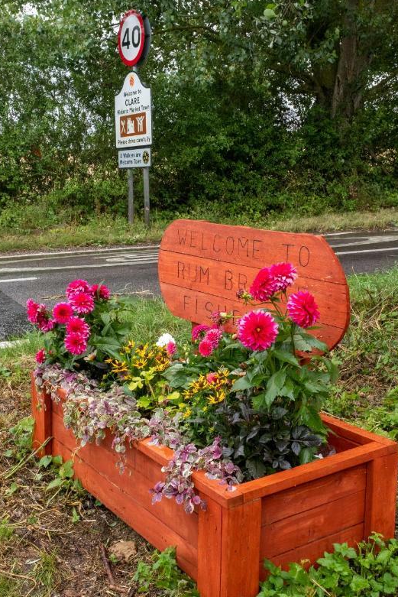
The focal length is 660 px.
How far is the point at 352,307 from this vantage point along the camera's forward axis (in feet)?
15.0

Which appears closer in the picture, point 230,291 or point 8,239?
point 230,291

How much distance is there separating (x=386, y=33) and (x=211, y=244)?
1380 cm

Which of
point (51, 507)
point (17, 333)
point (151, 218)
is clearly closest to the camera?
point (51, 507)

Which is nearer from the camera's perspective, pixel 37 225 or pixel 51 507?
pixel 51 507

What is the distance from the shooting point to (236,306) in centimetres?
301

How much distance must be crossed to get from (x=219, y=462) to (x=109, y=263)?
6.71 meters

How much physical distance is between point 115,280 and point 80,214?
572 centimetres

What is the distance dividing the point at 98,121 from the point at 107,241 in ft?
11.8

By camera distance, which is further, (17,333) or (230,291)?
(17,333)

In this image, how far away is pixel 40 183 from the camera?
515 inches

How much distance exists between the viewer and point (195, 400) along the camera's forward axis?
251 centimetres

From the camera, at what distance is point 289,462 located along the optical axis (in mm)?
2316

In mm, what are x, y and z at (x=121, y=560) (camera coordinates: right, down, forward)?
(-294, 990, 2501)

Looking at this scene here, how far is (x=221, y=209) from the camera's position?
45.4 ft

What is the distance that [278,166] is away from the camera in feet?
48.8

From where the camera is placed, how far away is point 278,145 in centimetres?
1489

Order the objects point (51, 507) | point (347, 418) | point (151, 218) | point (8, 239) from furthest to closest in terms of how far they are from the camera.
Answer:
point (151, 218)
point (8, 239)
point (347, 418)
point (51, 507)

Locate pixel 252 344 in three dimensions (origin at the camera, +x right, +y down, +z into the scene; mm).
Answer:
(172, 148, 2122)

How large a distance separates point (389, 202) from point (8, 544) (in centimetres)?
1430

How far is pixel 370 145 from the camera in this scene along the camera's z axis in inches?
635

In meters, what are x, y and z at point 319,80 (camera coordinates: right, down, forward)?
(2.91, -5.24, 15.78)

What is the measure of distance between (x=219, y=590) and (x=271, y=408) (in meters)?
0.61
